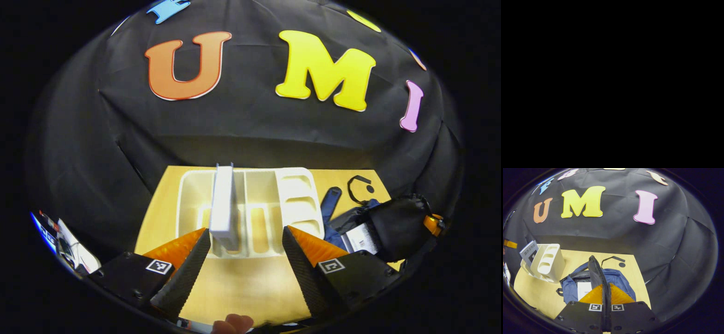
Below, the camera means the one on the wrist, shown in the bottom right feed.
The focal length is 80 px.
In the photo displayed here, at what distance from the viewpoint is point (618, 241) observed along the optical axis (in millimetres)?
631

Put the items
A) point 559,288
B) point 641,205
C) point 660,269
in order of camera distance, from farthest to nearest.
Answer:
1. point 660,269
2. point 641,205
3. point 559,288

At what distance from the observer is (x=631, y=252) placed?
72.7cm

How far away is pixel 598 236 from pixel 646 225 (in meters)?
0.391

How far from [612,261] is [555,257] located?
453 mm

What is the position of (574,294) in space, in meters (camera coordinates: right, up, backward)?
(-0.209, -0.271, -0.312)

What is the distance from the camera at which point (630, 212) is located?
46.4 cm

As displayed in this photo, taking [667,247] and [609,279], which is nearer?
[609,279]

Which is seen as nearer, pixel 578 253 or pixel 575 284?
pixel 575 284

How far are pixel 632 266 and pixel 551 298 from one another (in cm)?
68.6

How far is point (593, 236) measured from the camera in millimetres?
590

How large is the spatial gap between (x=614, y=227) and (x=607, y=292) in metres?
0.520

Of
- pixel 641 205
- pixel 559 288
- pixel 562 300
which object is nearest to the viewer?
pixel 562 300

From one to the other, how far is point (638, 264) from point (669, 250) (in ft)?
1.250

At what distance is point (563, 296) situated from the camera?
11.14 inches

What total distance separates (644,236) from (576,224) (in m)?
0.563

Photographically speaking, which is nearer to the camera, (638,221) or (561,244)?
(638,221)

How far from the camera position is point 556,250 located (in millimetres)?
388

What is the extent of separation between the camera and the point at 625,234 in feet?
1.901

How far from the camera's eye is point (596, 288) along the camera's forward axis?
0.113 metres

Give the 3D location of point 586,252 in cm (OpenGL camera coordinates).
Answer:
(-25.9, -1.0, -70.8)

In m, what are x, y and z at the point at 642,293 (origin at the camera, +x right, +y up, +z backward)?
(0.206, -0.314, -0.401)

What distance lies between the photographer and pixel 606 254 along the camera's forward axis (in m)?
0.711
